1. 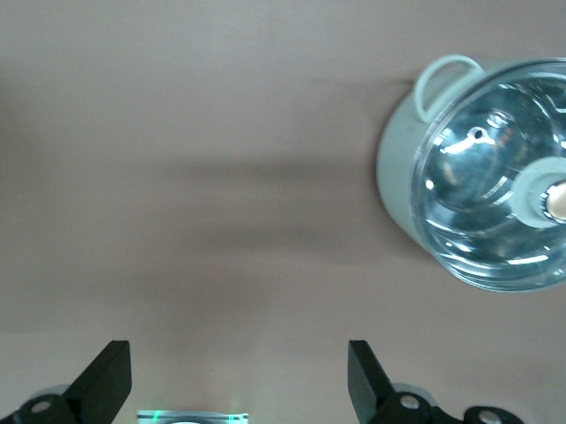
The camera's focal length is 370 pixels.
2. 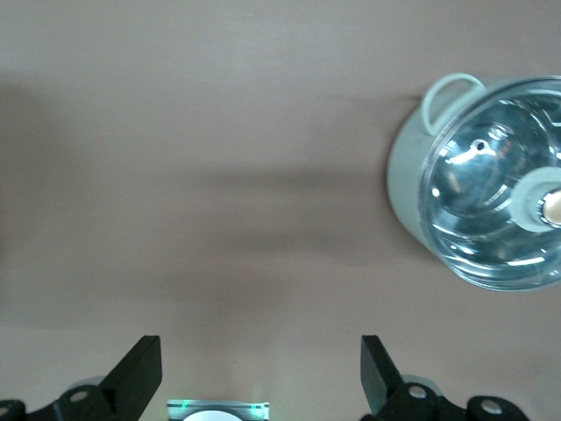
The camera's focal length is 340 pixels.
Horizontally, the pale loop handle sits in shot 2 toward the right.
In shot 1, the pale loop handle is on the right.
